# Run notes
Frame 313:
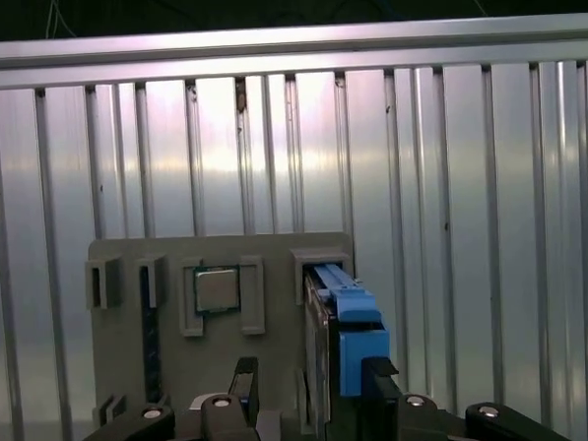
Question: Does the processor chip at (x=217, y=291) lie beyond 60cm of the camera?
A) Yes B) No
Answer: B

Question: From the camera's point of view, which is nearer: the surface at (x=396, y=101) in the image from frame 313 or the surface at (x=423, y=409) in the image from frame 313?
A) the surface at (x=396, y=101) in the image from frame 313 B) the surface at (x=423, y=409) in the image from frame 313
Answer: B

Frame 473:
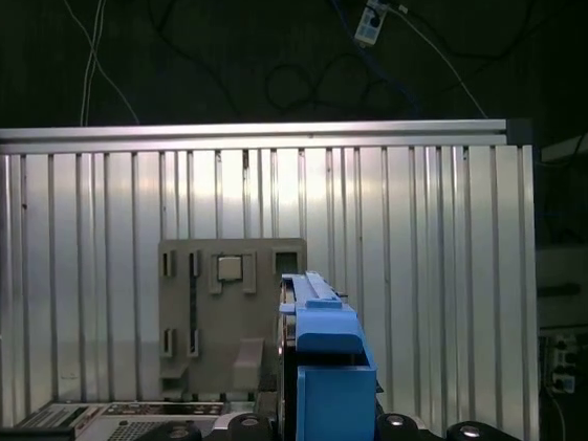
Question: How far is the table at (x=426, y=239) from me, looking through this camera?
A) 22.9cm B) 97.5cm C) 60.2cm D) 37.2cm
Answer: C

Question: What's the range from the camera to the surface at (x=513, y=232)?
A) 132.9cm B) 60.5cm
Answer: B

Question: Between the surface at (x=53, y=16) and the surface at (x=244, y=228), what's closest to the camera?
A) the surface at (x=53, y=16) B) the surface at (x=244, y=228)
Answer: B

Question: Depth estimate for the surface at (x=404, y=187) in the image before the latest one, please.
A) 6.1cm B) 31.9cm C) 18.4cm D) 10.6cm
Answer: B

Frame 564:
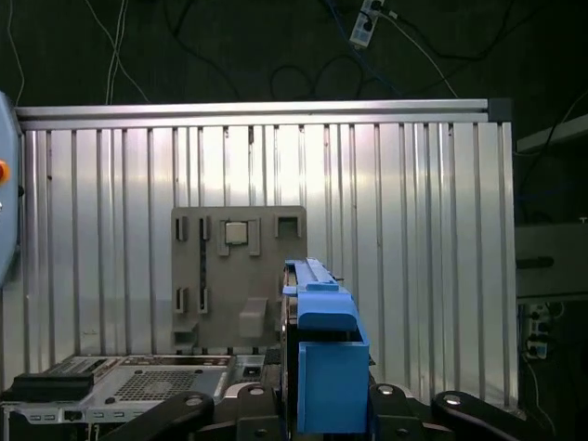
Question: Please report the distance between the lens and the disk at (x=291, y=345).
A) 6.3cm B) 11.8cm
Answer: B

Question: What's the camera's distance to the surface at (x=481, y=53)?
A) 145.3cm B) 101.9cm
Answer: A

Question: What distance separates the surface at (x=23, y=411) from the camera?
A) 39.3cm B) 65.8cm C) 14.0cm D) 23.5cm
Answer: A

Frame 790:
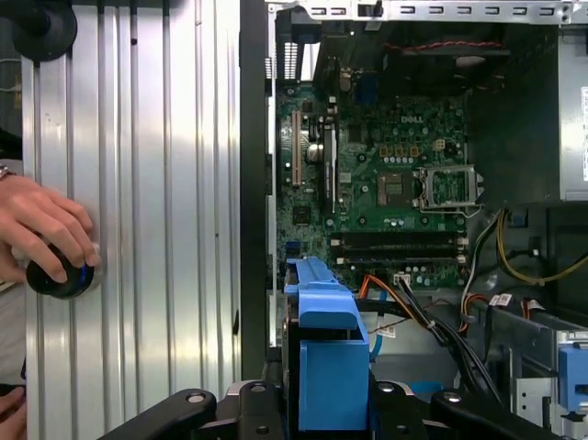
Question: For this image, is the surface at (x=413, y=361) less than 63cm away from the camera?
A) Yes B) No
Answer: A

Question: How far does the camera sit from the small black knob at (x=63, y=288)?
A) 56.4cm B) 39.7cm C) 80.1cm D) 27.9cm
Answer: B

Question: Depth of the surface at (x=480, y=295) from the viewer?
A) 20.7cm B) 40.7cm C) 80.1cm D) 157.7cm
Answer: B

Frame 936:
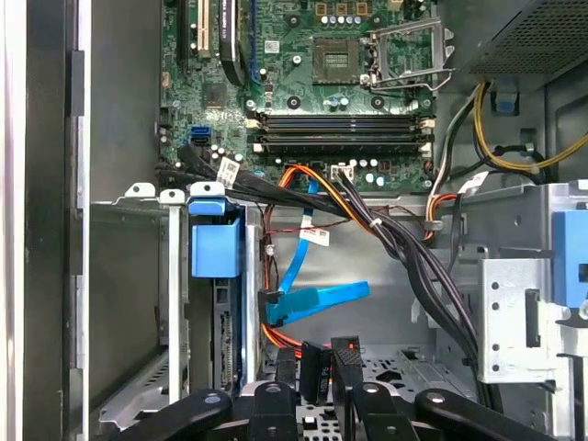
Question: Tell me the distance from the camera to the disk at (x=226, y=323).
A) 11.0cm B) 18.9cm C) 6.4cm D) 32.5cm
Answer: B

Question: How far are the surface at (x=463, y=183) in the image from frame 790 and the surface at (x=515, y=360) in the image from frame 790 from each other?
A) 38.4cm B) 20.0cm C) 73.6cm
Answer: B

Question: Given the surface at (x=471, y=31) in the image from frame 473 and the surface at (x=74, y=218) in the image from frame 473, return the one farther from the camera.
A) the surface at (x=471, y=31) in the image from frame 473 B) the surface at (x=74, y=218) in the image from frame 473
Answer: A

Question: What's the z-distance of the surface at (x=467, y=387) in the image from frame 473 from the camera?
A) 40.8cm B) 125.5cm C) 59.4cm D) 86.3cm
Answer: C

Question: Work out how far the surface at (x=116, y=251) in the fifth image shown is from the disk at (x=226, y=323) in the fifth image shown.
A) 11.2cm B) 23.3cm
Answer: A

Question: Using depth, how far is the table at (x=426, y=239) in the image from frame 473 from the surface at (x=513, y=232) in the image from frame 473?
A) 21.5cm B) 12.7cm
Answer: B

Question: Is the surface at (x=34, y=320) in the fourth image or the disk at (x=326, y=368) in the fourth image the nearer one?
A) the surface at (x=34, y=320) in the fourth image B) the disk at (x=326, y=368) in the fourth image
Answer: B

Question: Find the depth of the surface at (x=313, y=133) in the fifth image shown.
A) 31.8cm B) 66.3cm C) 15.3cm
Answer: A

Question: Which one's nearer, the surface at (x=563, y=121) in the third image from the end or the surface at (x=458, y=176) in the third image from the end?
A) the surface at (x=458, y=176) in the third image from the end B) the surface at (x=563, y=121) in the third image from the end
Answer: A

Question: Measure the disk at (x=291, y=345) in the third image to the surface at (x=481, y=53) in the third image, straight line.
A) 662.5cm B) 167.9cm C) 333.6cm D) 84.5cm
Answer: B

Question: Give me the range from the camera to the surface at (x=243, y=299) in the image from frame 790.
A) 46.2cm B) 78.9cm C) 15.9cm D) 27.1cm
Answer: D

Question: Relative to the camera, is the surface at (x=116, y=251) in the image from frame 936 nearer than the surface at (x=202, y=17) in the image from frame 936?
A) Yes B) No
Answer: A

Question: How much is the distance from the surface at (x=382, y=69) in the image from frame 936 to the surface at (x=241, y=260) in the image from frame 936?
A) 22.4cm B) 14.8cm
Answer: A

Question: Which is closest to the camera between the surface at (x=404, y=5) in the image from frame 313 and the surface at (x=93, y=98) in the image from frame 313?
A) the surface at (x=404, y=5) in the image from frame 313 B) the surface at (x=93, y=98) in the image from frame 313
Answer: B

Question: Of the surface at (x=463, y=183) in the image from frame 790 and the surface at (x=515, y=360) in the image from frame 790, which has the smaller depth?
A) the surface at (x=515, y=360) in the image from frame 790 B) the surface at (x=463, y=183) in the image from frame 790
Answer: A

